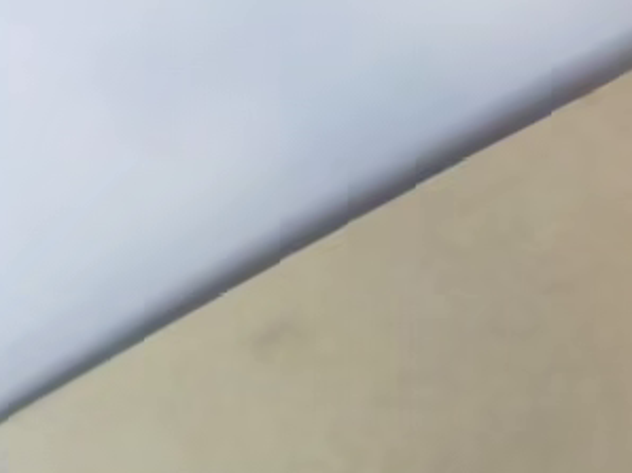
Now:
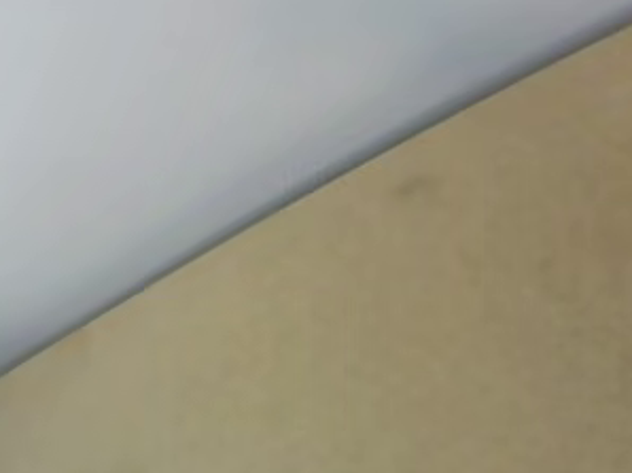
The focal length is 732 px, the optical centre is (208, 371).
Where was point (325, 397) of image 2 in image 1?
out of view
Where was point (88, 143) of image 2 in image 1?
out of view
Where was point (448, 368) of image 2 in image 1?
out of view
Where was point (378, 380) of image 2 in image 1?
out of view
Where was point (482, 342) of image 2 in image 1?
out of view
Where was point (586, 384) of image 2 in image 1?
out of view
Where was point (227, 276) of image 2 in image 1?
[47, 441]
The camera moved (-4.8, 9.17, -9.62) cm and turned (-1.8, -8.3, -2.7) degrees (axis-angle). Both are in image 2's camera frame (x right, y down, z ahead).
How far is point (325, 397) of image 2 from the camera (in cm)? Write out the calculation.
Match in image 1: out of view, so can't triangulate
Estimated depth ≈ 43.2 cm
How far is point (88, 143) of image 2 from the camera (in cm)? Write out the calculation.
Match in image 1: out of view, so can't triangulate
Estimated depth ≈ 48.2 cm
